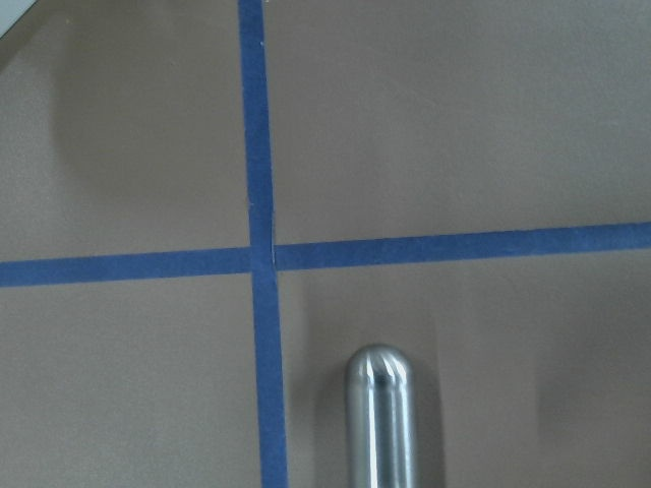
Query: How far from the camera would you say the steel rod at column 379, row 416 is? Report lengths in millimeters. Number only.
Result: 166
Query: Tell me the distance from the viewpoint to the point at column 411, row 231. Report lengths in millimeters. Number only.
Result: 180
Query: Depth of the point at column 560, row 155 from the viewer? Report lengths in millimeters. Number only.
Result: 180
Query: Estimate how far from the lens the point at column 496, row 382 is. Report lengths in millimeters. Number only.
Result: 176
